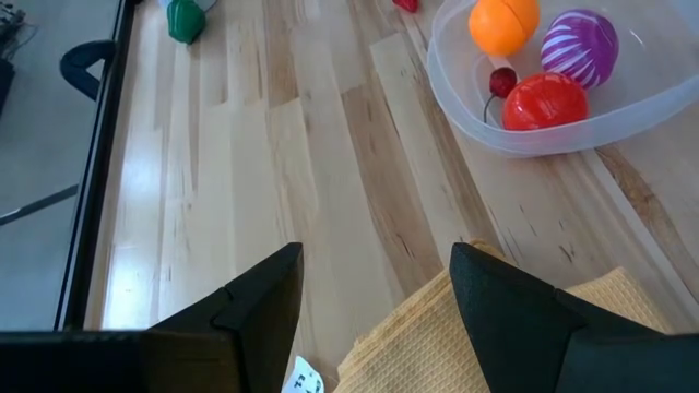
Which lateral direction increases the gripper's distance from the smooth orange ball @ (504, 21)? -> Left.
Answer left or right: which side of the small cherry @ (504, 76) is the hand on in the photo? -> Left.
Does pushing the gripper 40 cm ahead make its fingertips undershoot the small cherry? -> No.
